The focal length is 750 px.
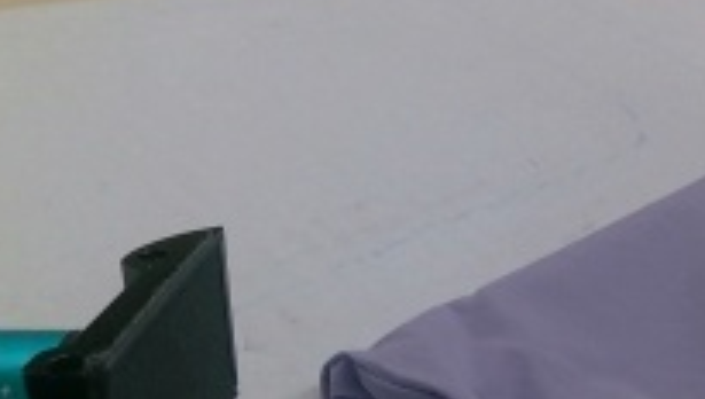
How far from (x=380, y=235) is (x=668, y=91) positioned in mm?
191

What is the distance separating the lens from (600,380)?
178 mm

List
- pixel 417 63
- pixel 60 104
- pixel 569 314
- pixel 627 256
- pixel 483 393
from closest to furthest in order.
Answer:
pixel 483 393 < pixel 569 314 < pixel 627 256 < pixel 60 104 < pixel 417 63

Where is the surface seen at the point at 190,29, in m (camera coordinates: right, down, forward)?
(-0.069, -0.073, 0.340)

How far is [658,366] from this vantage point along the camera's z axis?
0.189 metres

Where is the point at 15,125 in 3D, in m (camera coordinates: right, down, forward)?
(-0.113, -0.024, 0.266)

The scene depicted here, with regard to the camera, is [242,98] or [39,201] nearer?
[39,201]

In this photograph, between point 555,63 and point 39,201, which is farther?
point 555,63

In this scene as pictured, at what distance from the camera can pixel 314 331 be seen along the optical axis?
201 mm

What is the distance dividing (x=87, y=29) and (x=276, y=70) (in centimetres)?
8.1

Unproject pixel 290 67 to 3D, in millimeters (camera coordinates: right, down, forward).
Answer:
(-25, -55, 322)

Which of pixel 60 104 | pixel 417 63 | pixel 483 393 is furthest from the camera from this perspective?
pixel 417 63

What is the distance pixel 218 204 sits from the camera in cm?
24.3

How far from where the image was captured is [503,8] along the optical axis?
40.6 cm

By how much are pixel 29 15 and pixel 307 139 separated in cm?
14.2

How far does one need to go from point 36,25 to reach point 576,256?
0.787ft

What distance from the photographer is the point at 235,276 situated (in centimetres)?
21.6

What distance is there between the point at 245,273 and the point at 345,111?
101mm

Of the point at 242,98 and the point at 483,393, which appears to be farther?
the point at 242,98

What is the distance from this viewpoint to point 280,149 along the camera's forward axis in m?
0.272

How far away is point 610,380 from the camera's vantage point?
0.180 meters

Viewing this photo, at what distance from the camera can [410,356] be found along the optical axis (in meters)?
0.173

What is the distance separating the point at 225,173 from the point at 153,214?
1.23 inches
